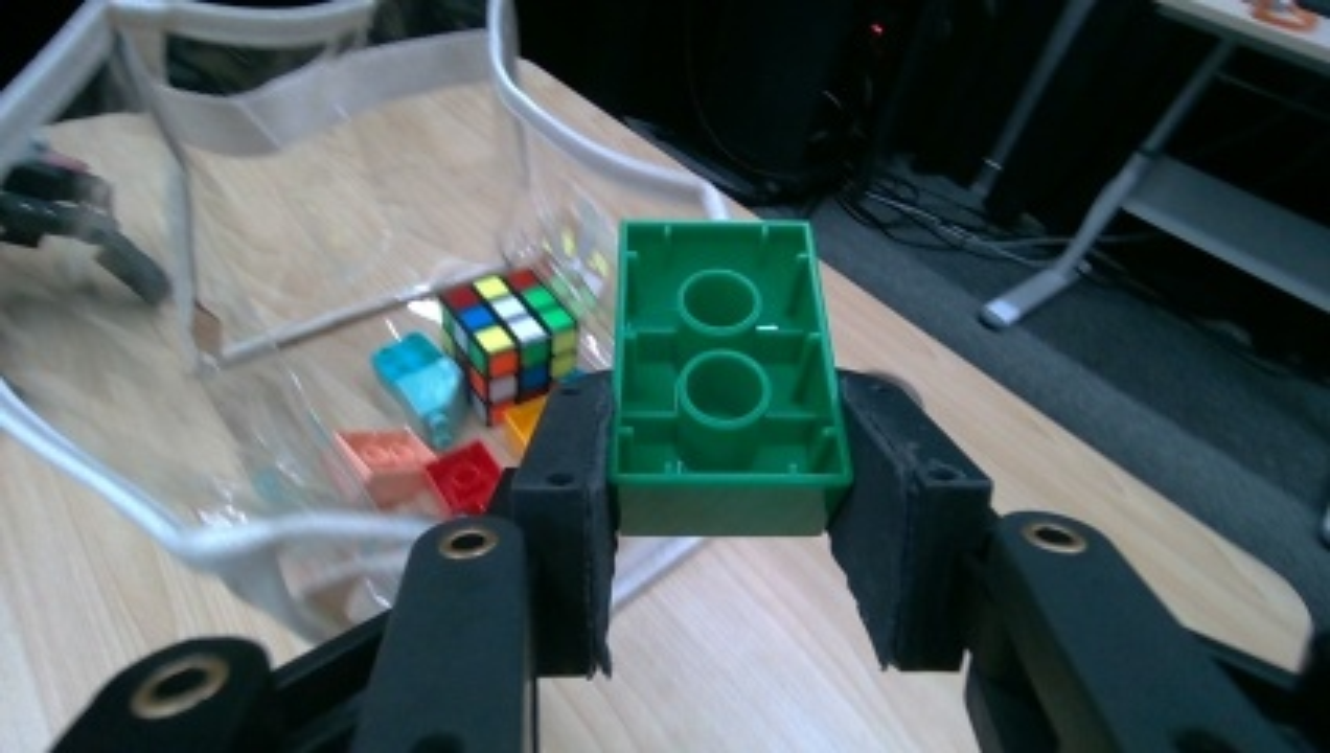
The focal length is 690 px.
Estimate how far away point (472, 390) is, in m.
0.372
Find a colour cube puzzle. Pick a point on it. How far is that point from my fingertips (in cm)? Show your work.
Where the fingertips would meet: pixel (718, 416), depth ≈ 11.2 cm
Colour cube puzzle: pixel (509, 327), depth ≈ 35.4 cm
Forward = object depth - fingertip depth = 35.4 - 11.2 = 24.2 cm
Right of the fingertips ≈ -8.9 cm
Down from the fingertips ≈ -3.2 cm
Distance = sqrt(forward^2 + right^2 + down^2) = sqrt(24.2^2 + (-8.9)^2 + (-3.2)^2) = 26.0 cm
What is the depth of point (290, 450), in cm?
34.7
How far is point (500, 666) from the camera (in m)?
0.051
